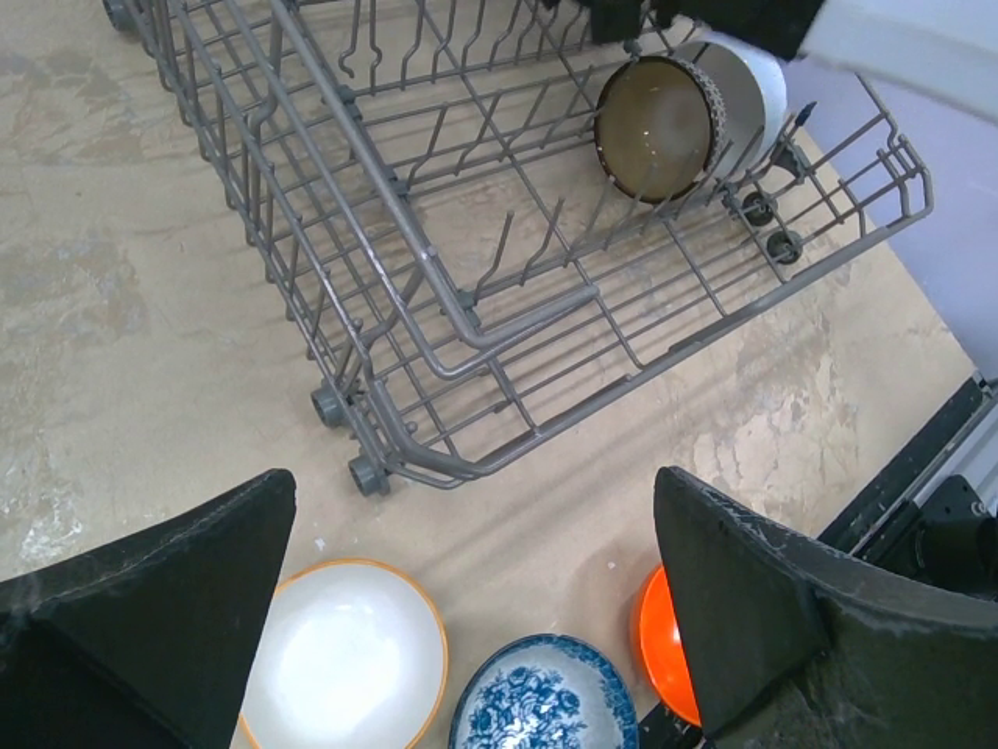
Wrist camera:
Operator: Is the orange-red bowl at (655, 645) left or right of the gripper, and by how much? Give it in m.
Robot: 0.112 m right
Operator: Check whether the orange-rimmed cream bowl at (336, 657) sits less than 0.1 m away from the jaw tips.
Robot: no
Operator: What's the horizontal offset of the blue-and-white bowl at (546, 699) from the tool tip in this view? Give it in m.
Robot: 0.034 m right
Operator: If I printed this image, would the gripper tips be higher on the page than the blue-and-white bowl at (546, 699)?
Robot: yes
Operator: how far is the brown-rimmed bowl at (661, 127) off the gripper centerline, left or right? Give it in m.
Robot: 0.137 m right
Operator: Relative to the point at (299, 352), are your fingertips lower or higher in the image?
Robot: lower
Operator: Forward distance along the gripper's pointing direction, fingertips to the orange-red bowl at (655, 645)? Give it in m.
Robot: 0.064 m
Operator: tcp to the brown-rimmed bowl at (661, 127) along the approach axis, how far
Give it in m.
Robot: 0.400 m
